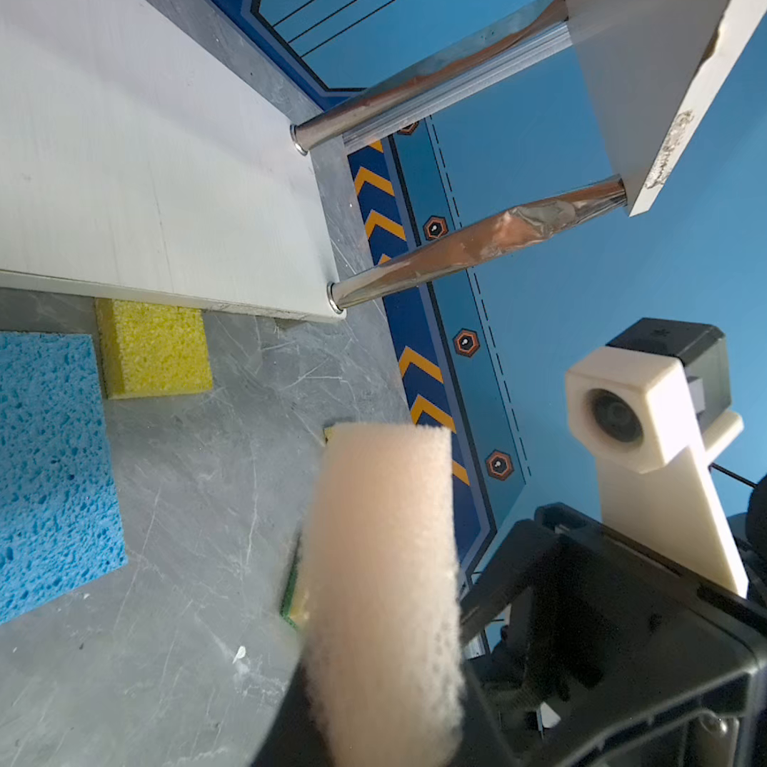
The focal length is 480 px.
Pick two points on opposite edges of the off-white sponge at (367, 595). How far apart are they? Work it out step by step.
Real size ≈ 2.4 cm
Edges: (309, 598), (456, 592)
Size in the image = sqrt((456 - 309)^2 + (598 - 592)^2) = 147 px
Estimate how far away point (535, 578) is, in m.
0.182
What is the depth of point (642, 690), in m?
0.131
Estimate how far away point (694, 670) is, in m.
0.132
